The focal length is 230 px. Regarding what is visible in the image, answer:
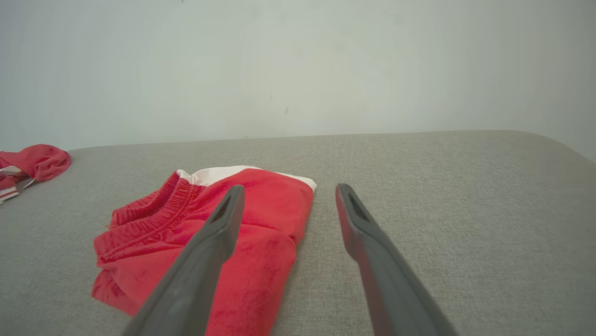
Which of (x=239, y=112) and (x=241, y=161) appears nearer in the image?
(x=241, y=161)

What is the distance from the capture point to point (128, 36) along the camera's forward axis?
50.0cm

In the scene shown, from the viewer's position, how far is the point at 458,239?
0.202 meters

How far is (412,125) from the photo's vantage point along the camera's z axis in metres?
0.533

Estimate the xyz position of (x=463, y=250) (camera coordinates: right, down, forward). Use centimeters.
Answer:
(14.1, 5.6, 19.2)

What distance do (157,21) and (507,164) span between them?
685mm

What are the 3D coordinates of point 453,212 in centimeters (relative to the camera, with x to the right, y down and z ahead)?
(15.4, 2.7, 22.6)

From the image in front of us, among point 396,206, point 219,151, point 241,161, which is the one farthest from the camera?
point 219,151

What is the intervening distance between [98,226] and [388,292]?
1.066ft

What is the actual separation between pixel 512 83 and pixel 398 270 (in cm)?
61.1

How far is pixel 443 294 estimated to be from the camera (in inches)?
6.58

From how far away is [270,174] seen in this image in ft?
0.798

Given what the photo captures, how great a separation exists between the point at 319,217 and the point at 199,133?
0.514 metres

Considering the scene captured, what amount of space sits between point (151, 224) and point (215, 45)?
44.5 cm

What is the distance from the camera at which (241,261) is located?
0.172 metres

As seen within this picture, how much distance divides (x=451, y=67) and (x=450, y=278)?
0.462 meters

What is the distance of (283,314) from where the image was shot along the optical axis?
169 millimetres

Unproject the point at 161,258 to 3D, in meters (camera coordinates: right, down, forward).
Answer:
(-0.104, 0.055, 0.170)

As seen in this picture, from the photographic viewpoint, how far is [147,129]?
0.633 m

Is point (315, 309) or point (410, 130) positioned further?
point (410, 130)

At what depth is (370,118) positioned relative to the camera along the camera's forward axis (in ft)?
1.764

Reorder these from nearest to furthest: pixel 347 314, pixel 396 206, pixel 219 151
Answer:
pixel 347 314, pixel 396 206, pixel 219 151

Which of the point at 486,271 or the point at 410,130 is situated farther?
the point at 410,130
